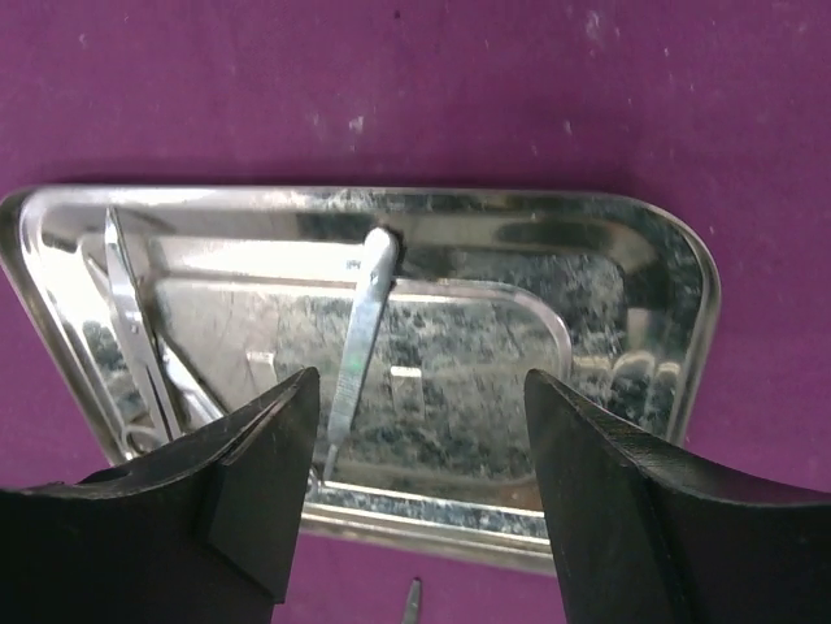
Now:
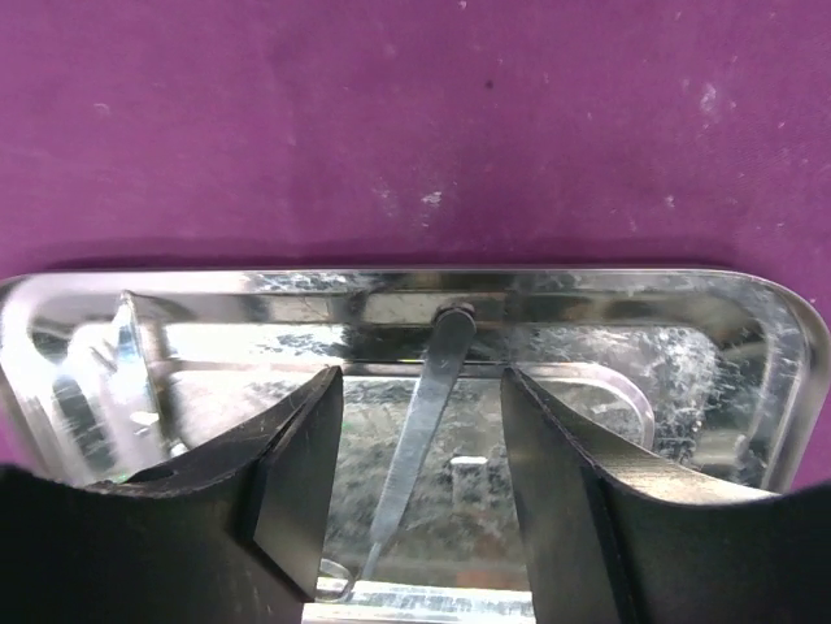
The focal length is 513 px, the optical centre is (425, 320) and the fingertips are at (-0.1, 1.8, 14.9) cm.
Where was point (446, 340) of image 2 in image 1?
[376, 258]
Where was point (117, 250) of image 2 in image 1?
[105, 169]
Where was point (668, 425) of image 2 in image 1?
[584, 349]
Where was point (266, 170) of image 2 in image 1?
[216, 97]
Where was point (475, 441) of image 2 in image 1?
[409, 353]
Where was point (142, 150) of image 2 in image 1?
[117, 78]
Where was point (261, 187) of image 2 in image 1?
[213, 112]
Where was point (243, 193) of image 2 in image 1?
[199, 117]
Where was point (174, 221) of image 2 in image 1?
[147, 142]
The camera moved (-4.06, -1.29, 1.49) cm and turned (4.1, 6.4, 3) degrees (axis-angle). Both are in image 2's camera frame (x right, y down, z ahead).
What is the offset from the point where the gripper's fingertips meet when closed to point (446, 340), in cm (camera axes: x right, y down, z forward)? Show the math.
Match in image 1: (376, 258)
Lens distortion: small
Corrected for the turn = (376, 258) rotated by (-4.1, -6.4, -3) degrees = (315, 298)
Shift in x = 315 - 446 = -131 px
Pixels from centre = 315 - 425 = -110 px
Depth = (focal length * move right - pixels from centre * move ahead) / shift = (513 * (-4.06) - (-110) * 1.49) / (-131) = (-2082.78 - (-163.9)) / (-131) = -1918.88 / (-131) = 14.6 cm
Right of the camera = (x - centre x) * depth / focal length = (446 - 425) * 14.6 / 513 = 0.6 cm
Down from the camera = (y - centre y) * depth / focal length = (340 - 320) * 14.6 / 513 = 0.6 cm
From the fingertips = (right, down, depth) - fingertips = (0.6, 0.6, 14.6) - (-0.1, 1.8, 14.9) = (0.7, -1.2, -0.3) cm
Between the fingers? maybe
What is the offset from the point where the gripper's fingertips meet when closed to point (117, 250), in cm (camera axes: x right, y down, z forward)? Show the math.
Match in image 1: (105, 169)
Lens distortion: small
Corrected for the turn = (105, 169) rotated by (-4.1, -6.4, -3) degrees = (19, 217)
Shift in x = 19 - 117 = -98 px
Pixels from centre = 19 - 425 = -406 px
Depth = (focal length * move right - pixels from centre * move ahead) / shift = (513 * (-4.06) - (-406) * 1.49) / (-98) = (-2082.78 - (-604.94)) / (-98) = -1477.84 / (-98) = 15.1 cm
Right of the camera = (x - centre x) * depth / focal length = (117 - 425) * 15.1 / 513 = -9.1 cm
Down from the camera = (y - centre y) * depth / focal length = (250 - 320) * 15.1 / 513 = -2.1 cm
From the fingertips = (right, down, depth) - fingertips = (-9.1, -2.1, 15.1) - (-0.1, 1.8, 14.9) = (-9.0, -3.9, 0.2) cm
Between the fingers? no
